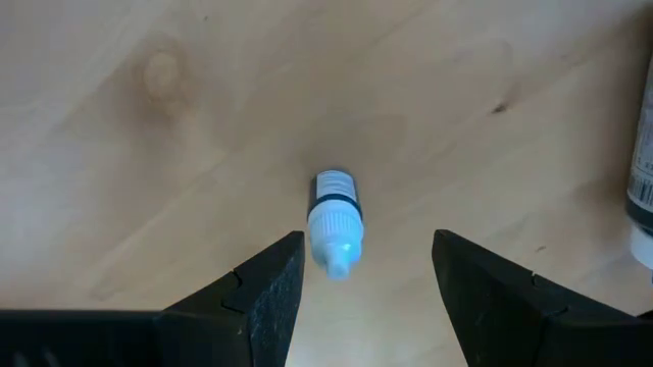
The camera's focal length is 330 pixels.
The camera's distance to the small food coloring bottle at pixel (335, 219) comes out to 9.7 cm.
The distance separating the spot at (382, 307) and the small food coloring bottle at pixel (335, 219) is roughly 8.3 cm.
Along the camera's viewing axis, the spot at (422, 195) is 13.5 cm out.
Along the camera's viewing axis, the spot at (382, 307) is 16.0 cm out.
